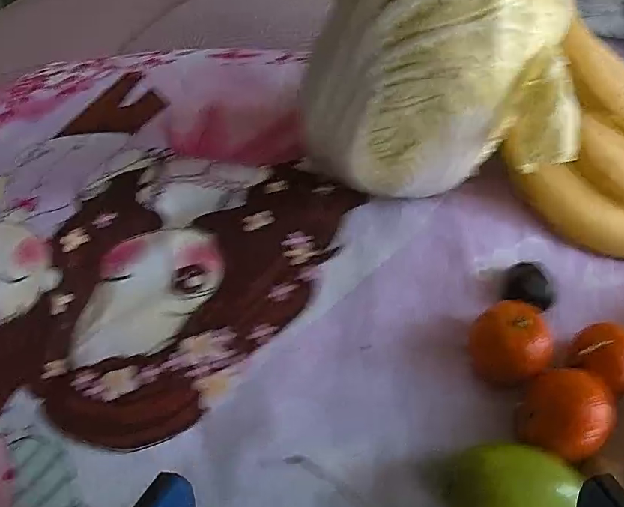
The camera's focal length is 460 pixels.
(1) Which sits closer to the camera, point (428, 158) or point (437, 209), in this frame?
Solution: Point (428, 158).
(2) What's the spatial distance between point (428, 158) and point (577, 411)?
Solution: 136 millimetres.
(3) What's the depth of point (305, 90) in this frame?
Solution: 234 millimetres.
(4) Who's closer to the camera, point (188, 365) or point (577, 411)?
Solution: Point (577, 411).
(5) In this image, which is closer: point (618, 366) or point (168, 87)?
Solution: Point (618, 366).
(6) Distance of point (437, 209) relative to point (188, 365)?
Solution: 158 millimetres.
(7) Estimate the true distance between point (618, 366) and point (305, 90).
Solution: 203 millimetres.
